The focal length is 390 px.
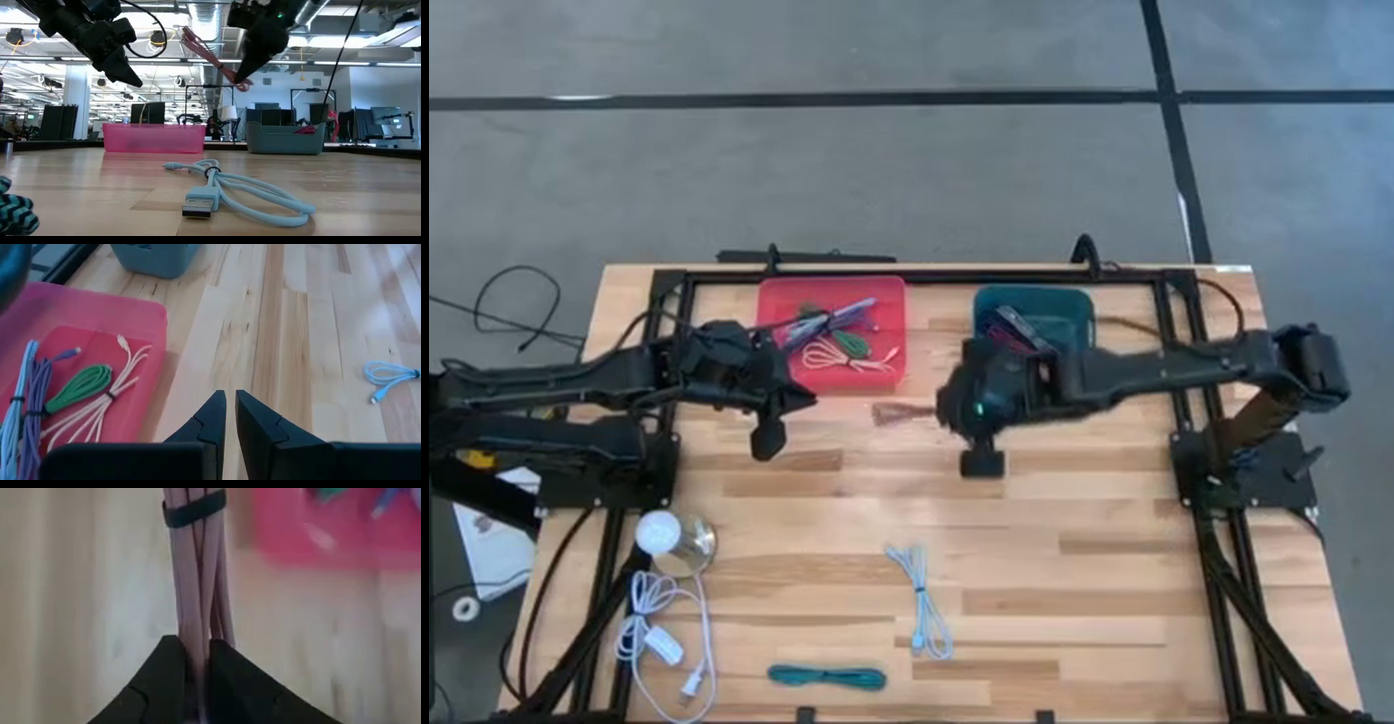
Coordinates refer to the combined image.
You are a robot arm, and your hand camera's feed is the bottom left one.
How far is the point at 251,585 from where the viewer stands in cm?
29.2

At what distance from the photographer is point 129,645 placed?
0.250m

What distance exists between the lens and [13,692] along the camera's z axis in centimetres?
21.8

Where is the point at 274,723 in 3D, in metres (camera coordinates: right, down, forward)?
(0.010, 0.019, 0.065)

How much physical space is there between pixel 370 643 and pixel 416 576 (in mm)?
80

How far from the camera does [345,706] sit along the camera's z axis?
306mm

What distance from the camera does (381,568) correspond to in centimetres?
33.4

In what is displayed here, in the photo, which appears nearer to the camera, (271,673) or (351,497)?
(271,673)

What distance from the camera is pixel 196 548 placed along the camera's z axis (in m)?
0.092

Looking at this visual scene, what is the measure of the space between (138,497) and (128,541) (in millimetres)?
33

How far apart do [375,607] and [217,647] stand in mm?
266

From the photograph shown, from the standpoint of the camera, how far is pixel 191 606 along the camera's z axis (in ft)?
0.309

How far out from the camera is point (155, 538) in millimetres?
268

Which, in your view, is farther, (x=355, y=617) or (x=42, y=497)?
(x=355, y=617)

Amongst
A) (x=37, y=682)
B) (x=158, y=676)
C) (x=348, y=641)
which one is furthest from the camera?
(x=348, y=641)

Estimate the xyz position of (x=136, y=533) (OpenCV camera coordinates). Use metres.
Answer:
(-0.051, -0.050, 0.264)

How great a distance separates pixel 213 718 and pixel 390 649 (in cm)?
27.9
